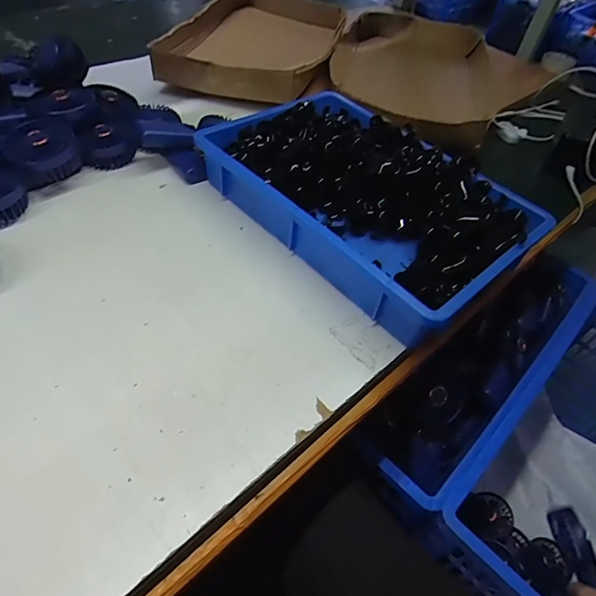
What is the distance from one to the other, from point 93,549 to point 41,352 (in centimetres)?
21.1

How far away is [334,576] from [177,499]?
9.89 inches

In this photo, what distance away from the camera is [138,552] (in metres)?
0.349

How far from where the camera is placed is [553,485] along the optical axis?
3.402 ft

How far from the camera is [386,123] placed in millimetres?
673

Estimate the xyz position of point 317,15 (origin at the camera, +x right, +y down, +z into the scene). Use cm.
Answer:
(5.4, -77.2, 120.6)

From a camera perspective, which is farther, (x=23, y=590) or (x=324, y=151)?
(x=324, y=151)

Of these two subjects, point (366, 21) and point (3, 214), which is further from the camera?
point (366, 21)

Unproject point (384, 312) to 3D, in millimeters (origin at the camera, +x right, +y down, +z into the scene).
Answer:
(101, 17, 513)

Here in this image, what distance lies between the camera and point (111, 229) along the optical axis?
1.988 feet

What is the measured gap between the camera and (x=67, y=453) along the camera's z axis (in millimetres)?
395

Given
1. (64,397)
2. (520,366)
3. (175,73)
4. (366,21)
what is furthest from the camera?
(366,21)

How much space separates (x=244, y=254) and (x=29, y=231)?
11.23 inches

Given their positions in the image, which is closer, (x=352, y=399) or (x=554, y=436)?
(x=352, y=399)

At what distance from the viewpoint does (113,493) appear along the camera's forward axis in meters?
0.377

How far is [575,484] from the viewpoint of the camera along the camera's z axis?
1.048 m

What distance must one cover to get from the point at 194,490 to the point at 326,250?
0.295m

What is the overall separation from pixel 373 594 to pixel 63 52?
2.940ft

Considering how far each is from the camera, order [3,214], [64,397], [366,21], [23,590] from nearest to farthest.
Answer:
1. [23,590]
2. [64,397]
3. [3,214]
4. [366,21]

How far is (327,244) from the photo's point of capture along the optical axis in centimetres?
52.3

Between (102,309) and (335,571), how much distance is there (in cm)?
40.9

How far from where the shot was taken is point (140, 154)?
28.41 inches

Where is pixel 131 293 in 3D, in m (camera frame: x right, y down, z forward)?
(-0.199, -0.005, 0.528)
